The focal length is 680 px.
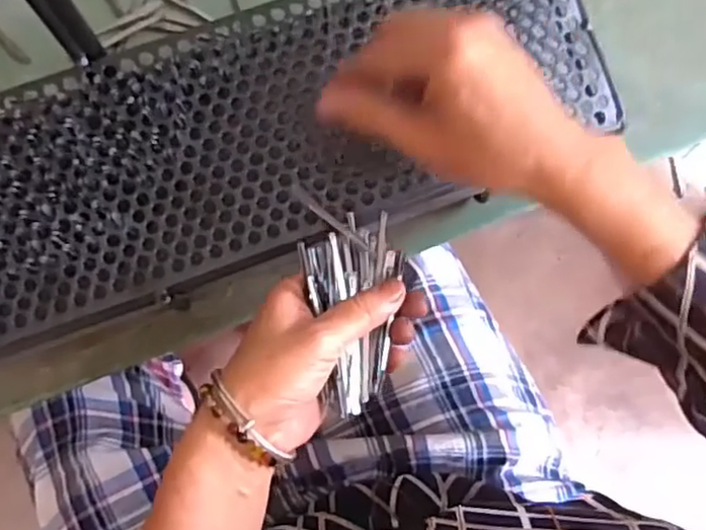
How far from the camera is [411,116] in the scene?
332 mm

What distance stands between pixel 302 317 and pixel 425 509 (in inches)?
6.37

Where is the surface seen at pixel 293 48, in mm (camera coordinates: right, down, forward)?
(-36, -129, 412)

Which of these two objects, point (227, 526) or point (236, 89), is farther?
point (236, 89)

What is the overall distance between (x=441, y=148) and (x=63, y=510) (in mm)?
396

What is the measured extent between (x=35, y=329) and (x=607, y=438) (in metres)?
0.932

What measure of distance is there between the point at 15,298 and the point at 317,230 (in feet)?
0.580

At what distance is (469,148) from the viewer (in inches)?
12.72

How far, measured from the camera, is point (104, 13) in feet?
1.631

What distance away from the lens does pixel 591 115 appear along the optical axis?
425 millimetres

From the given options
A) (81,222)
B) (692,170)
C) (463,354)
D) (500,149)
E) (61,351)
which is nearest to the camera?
(500,149)

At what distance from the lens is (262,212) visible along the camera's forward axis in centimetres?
40.1

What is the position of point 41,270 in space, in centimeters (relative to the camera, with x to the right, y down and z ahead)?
(-17.9, 0.3, 38.9)

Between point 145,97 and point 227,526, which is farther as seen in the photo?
point 145,97

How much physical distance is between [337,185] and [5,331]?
20.9cm

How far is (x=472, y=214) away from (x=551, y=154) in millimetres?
171

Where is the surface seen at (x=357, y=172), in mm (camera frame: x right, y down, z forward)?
(2, -54, 407)

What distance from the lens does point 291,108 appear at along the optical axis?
0.411 meters

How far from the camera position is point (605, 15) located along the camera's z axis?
51.4cm

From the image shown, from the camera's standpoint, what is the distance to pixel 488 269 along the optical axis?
104.8cm

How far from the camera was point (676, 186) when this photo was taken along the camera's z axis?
114.3 centimetres

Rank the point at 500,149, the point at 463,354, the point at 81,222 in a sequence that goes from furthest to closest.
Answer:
the point at 463,354 > the point at 81,222 > the point at 500,149

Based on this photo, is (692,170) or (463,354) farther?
(692,170)
